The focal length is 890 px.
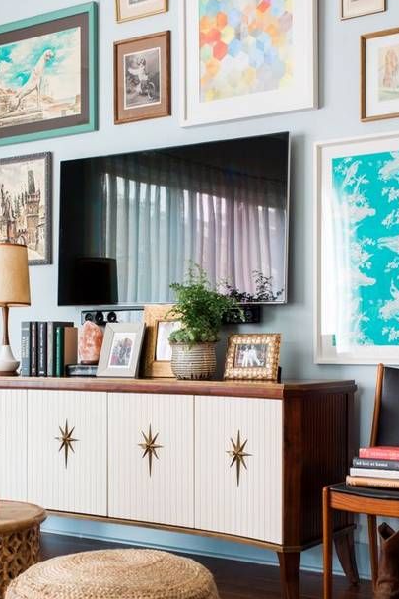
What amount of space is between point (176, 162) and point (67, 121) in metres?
0.73

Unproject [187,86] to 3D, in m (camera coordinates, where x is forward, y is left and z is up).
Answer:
(3.82, 0.05, 0.90)

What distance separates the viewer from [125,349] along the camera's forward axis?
364 cm

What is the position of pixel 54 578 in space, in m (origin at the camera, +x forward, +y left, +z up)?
(1.68, 0.28, -0.54)

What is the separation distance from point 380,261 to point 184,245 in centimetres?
83

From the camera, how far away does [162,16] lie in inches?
156

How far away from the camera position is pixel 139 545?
3834 millimetres

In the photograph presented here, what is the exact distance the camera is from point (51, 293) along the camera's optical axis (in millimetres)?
4246

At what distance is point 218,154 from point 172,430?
1.18m

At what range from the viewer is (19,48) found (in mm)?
4399

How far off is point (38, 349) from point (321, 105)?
1.56 m

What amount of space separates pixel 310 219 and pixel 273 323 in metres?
0.44

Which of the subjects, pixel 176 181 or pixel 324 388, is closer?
pixel 324 388

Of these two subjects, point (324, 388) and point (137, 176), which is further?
point (137, 176)

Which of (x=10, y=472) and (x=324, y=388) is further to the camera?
(x=10, y=472)

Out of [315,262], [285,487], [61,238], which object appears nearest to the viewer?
[285,487]

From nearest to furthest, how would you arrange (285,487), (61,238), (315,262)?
(285,487), (315,262), (61,238)

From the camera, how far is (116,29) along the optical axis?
4099 millimetres

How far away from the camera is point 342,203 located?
11.3 ft

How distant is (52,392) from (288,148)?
4.39 ft

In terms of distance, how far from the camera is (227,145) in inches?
144

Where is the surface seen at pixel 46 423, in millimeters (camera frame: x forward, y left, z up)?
(3550, 617, -501)

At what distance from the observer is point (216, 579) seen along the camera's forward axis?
10.7 ft
